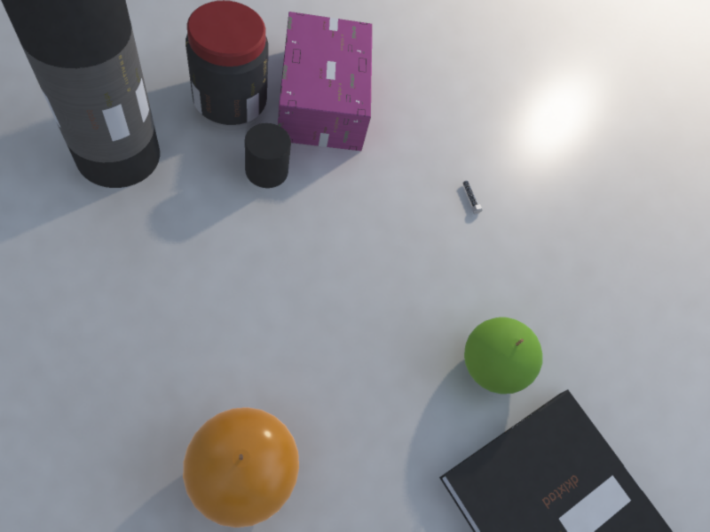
Straight-line distance, the cylinder at pixel (267,155) to the jar at pixel (227,61)? 87 millimeters
Straight-line distance, the box at pixel (327,82) to the bolt at pixel (472,199)? 183 millimeters
Straight-line distance, point (98,79) to point (35,56)? 41 millimeters
Straight-line distance, point (209,36) to point (251,96)? 67 millimeters
Straight-line distance, point (296,99) to point (232,384)? 264 millimeters
The box at pixel (327,82) — depth? 560 millimeters
Please tell me the depth of the cylinder at pixel (267,155) as seen from the camera. 522 millimeters
